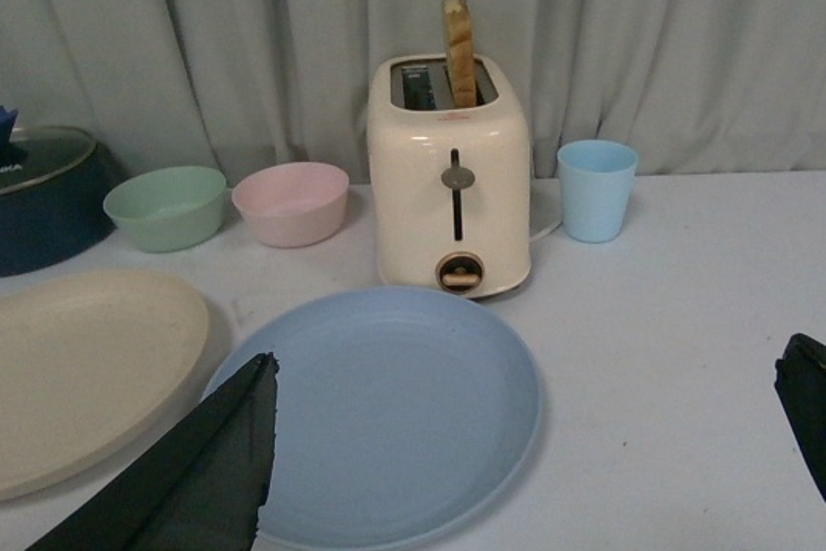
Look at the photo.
**How far to the side of the end effector does the blue plate at [385, 412] lie? Give it in centimetres. Reply in plain English.**
5.6cm to the left, roughly.

**Work out how far the blue plate at [385, 412] is from the camera's viewpoint. Give it in centimetres. Reply in plain English.**
The blue plate at [385, 412] sits about 42.5cm away.

**In the eye-in-hand camera, how far vertically is the blue plate at [385, 412] from the gripper's approach line? Give it in centimetres. Reply in plain English.**
A correction of 25.9cm down.

